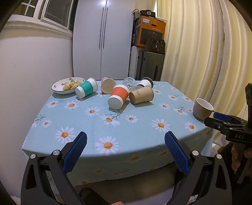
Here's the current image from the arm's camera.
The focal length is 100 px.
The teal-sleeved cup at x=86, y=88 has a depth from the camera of 393 mm.
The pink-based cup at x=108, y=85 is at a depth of 445 mm.
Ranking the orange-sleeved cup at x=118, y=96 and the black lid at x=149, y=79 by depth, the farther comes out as the black lid.
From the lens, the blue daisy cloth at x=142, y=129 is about 290 mm away.
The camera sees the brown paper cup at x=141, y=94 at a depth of 382 mm.
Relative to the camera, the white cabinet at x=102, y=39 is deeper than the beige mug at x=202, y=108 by 981 mm.
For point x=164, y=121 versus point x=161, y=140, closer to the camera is point x=161, y=140.
